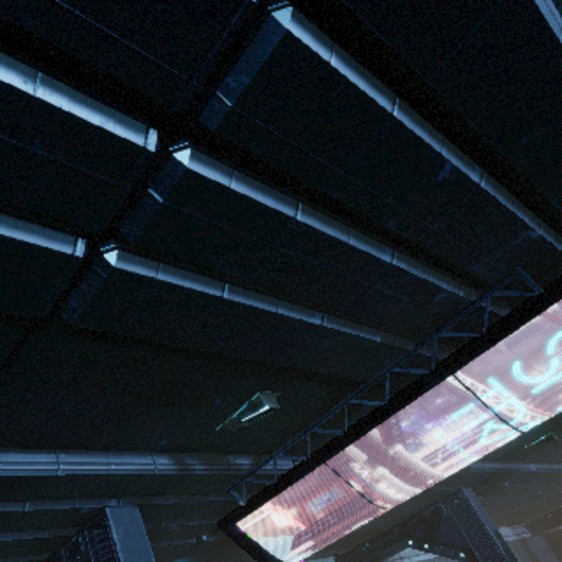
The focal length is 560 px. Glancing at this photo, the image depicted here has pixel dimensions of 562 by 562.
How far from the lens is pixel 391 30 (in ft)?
12.6

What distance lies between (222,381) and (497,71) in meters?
3.88

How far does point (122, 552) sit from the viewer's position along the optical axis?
695cm

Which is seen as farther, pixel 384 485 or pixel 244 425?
pixel 384 485

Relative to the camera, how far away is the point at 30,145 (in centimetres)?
316

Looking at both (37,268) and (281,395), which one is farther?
(281,395)

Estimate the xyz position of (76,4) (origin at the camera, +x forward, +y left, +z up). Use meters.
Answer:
(2.82, 0.99, 1.30)

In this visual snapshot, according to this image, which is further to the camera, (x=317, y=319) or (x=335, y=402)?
(x=335, y=402)

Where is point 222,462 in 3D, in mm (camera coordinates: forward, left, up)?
(8269, 876, -2773)

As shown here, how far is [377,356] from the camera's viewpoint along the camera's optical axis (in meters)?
7.29

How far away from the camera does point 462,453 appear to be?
14.1m

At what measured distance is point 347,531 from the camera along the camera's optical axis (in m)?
15.4

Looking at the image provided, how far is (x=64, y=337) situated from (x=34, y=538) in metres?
4.33

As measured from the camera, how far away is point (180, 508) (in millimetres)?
8645

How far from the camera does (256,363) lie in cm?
658

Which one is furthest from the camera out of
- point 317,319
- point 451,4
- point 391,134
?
point 317,319

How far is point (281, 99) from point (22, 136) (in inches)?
62.8

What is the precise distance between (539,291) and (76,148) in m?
5.50

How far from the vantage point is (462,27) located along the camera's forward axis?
4.09 metres

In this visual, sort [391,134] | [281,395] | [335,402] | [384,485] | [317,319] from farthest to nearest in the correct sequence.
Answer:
[384,485]
[335,402]
[281,395]
[317,319]
[391,134]

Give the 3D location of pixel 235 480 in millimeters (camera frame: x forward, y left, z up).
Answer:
(8645, 718, -3185)

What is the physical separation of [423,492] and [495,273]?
987 cm

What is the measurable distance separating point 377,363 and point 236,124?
4.48m
